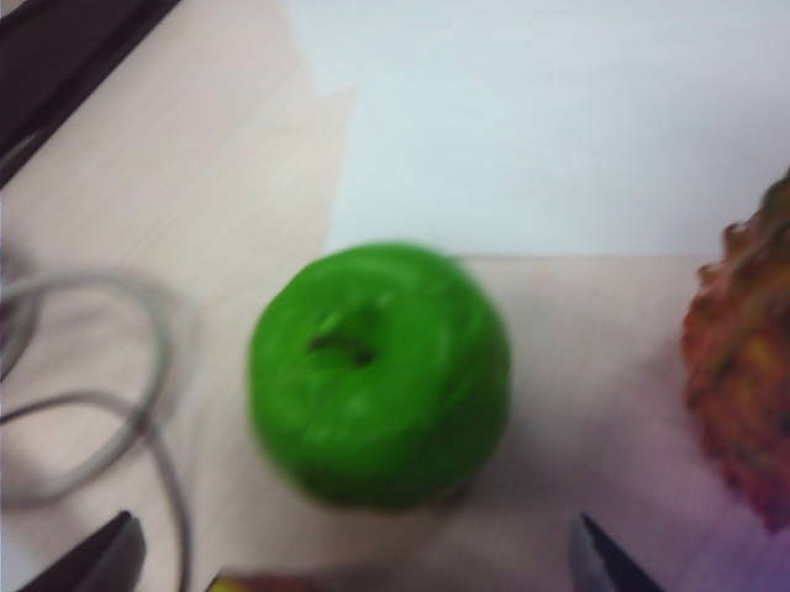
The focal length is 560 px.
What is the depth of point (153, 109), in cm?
31.1
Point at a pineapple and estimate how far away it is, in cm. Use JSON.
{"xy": [736, 327], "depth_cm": 13.4}
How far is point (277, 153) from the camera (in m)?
0.28
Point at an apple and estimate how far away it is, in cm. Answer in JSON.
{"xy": [379, 352], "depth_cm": 15.0}
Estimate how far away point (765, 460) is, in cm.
14.0
